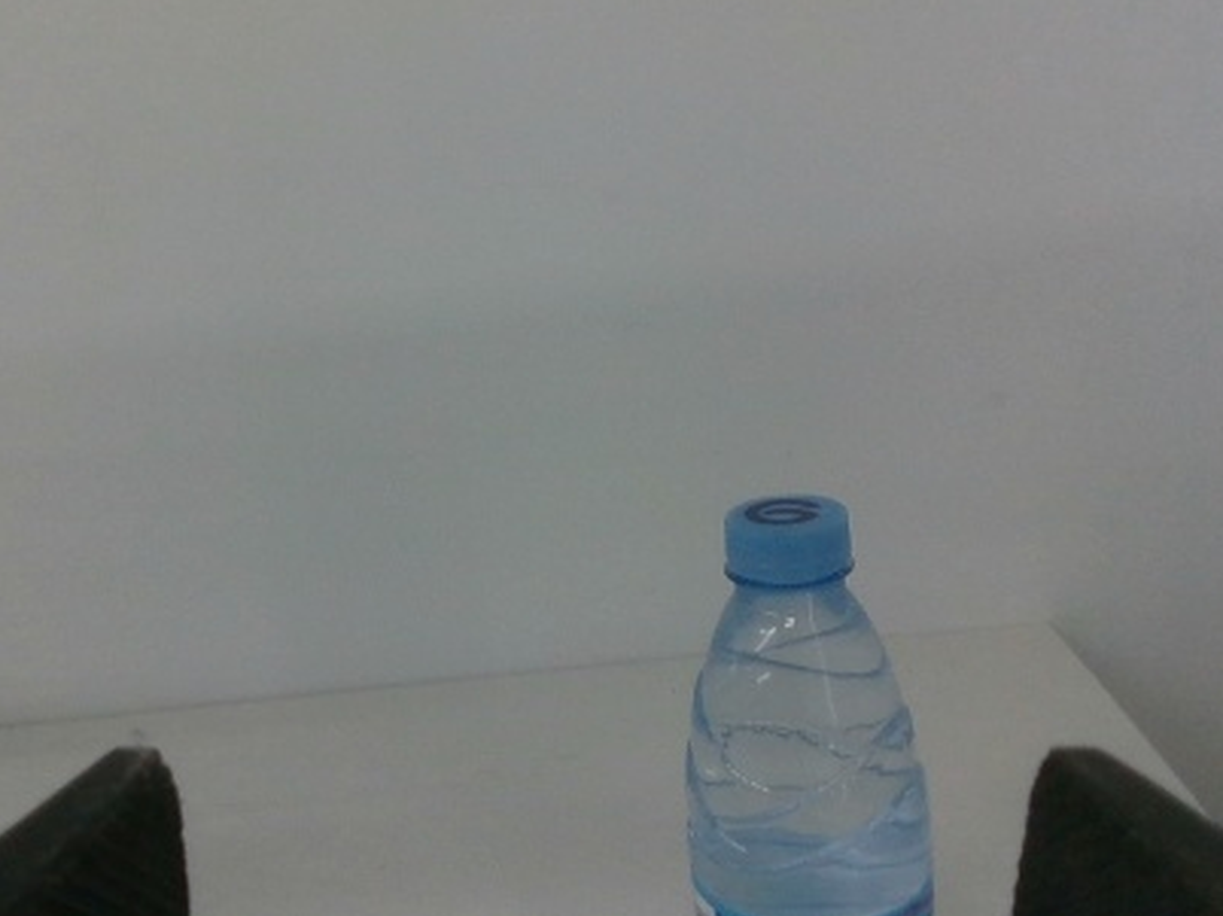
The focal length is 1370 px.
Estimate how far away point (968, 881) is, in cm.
47.6
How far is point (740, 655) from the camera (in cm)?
35.7
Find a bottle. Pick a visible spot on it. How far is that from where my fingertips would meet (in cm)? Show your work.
Where the fingertips would meet: pixel (592, 864), depth ≈ 11.9 cm
Bottle: pixel (804, 771), depth ≈ 35.0 cm
Forward = object depth - fingertip depth = 35.0 - 11.9 = 23.1 cm
Right of the fingertips ≈ 6.8 cm
Down from the fingertips ≈ 3.9 cm
Distance = √(forward² + right² + down²) = √(23.1² + 6.8² + 3.9²) = 24.4 cm
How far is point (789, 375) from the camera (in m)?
0.620
